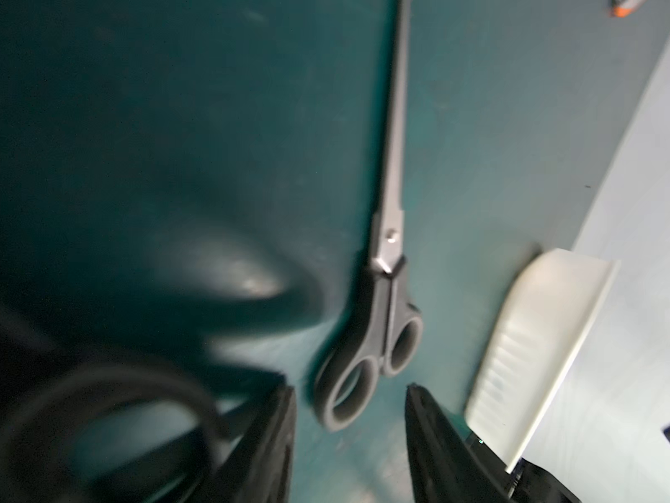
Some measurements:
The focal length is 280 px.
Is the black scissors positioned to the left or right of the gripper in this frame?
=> From what I can see, right.
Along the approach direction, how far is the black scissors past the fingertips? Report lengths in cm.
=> The black scissors: 2.2 centimeters.
